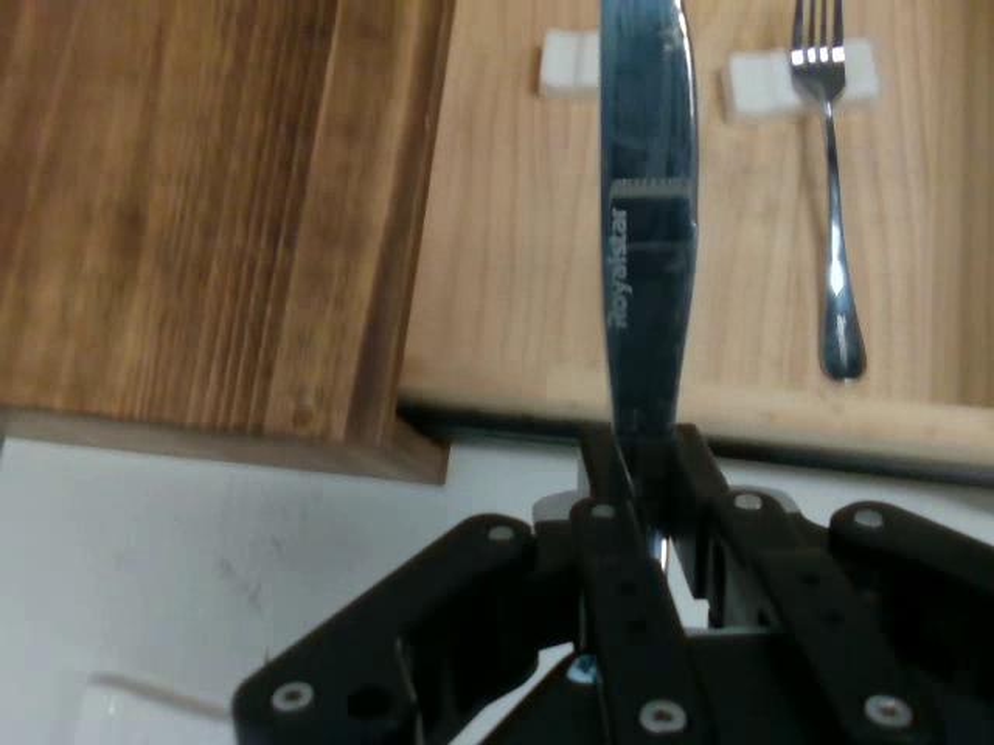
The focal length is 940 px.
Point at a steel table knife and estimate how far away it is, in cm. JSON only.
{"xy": [645, 249], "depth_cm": 17.4}
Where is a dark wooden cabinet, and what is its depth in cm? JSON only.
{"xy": [201, 218], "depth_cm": 40.2}
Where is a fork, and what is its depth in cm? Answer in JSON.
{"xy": [833, 187], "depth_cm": 48.0}
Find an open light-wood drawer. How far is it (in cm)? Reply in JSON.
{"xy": [499, 311], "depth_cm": 49.1}
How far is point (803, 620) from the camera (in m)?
0.110
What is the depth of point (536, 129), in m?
0.512
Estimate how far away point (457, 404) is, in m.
0.405
